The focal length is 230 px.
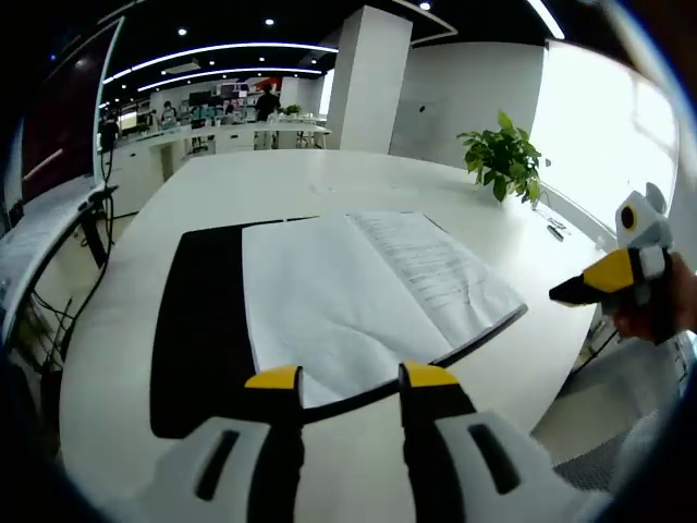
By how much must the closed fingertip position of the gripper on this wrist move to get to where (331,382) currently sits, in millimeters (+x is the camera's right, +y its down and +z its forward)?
(-20, 44, 58)

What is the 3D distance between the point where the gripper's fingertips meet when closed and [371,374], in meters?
0.080

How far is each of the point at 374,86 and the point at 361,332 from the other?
3.046 meters

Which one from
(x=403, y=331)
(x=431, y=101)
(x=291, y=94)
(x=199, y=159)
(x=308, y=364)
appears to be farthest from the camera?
(x=291, y=94)

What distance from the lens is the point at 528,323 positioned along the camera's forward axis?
0.852ft

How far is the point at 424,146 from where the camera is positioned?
2.931 m

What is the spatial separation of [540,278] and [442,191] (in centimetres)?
46.0

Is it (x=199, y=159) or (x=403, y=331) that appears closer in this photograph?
(x=403, y=331)

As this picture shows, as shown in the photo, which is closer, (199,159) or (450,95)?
(199,159)

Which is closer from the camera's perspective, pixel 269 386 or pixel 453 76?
pixel 269 386

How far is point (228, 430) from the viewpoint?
0.050m

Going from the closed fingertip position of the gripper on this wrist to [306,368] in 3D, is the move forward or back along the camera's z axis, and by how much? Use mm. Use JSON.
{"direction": "forward", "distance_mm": 65}

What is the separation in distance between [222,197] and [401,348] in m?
0.468

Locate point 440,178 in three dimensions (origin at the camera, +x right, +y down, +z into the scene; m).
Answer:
(0.395, -0.366, 0.911)

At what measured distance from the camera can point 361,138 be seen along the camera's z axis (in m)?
2.665

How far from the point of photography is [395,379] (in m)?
0.182

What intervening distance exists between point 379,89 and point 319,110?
14.240ft

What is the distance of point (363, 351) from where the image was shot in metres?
0.201

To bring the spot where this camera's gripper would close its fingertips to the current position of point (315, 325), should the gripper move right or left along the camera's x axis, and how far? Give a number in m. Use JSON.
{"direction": "left", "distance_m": 0.039}

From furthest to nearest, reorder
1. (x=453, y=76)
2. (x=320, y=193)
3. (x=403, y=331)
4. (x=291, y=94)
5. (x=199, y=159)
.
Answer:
(x=291, y=94), (x=453, y=76), (x=199, y=159), (x=320, y=193), (x=403, y=331)

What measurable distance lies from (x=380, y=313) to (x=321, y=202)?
311 mm

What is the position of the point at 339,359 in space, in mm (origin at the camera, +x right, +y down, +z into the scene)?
(-10, 88, 192)

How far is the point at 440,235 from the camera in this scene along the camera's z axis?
0.403m

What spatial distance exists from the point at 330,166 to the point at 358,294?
61.5 centimetres

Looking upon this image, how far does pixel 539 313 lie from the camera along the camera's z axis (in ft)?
0.917

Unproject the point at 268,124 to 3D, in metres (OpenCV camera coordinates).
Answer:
(-1.040, -1.721, 2.391)

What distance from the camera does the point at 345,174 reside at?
2.207ft
